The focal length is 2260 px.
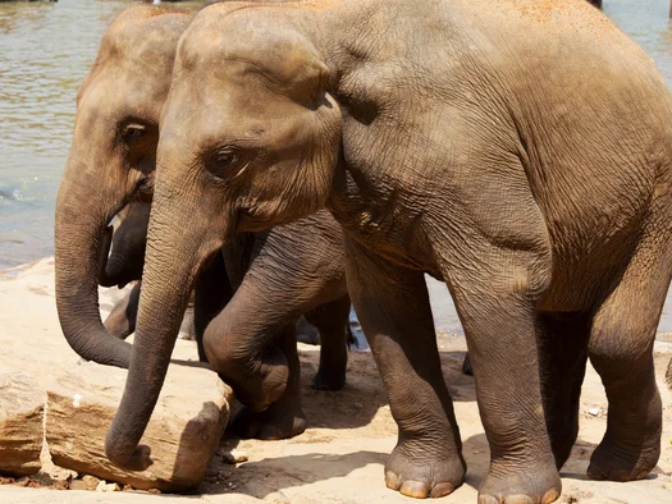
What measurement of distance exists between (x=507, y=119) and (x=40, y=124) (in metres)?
17.6

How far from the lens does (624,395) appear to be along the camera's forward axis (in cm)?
728

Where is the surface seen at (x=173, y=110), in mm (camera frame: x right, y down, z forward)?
(-412, -358, 5720)

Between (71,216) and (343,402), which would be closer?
(71,216)

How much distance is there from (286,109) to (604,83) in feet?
3.85

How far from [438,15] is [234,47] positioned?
67 centimetres

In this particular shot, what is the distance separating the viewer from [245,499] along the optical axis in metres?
6.59

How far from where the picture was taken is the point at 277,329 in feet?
26.7

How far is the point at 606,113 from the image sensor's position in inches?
255

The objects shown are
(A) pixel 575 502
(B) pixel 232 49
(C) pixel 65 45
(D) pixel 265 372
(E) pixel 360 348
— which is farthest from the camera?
(C) pixel 65 45

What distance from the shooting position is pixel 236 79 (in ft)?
18.5

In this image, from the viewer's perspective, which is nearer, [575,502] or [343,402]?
[575,502]

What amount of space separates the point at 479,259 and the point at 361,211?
13.8 inches

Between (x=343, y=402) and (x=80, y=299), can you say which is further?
(x=343, y=402)

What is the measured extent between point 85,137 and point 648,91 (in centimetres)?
212

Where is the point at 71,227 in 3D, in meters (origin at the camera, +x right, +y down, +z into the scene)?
(-0.91, -0.09, 7.78)

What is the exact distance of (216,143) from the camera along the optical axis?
18.4 ft

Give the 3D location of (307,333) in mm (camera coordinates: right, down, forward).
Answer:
(-147, 425, 11796)

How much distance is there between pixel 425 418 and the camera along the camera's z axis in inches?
274

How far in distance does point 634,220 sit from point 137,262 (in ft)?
10.6

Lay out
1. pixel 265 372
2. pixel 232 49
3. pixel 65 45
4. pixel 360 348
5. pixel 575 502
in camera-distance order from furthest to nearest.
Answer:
pixel 65 45 → pixel 360 348 → pixel 265 372 → pixel 575 502 → pixel 232 49

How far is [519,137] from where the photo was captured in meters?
6.22

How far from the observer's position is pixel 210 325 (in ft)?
26.8
